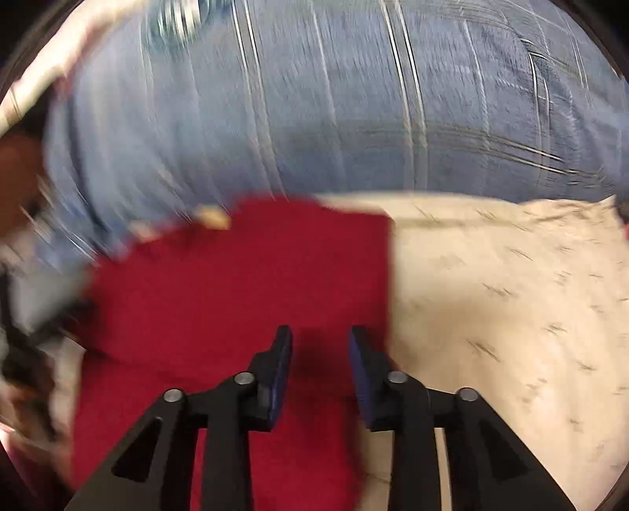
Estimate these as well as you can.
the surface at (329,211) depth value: 23.7 centimeters
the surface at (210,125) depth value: 23.1 centimeters
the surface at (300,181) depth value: 26.2 centimeters
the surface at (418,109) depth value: 19.1 centimeters
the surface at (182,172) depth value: 26.5 centimeters
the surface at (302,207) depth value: 25.1 centimeters
